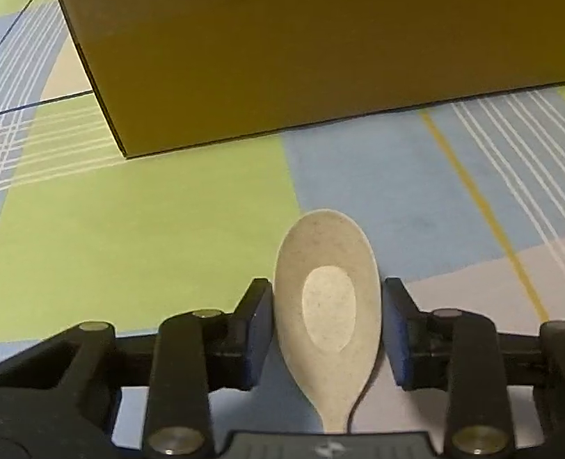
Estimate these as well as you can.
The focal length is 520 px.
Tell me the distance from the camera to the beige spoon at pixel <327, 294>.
16.0 cm.

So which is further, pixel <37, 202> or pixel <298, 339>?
Pixel <37, 202>.

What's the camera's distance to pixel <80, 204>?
22.9 cm.

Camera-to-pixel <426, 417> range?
14.2 cm.

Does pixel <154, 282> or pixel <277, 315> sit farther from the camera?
Pixel <154, 282>.

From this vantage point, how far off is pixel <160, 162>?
24.0 cm.

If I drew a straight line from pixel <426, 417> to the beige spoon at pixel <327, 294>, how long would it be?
4.9 cm.

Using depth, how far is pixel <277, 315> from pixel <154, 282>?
6.0 cm.

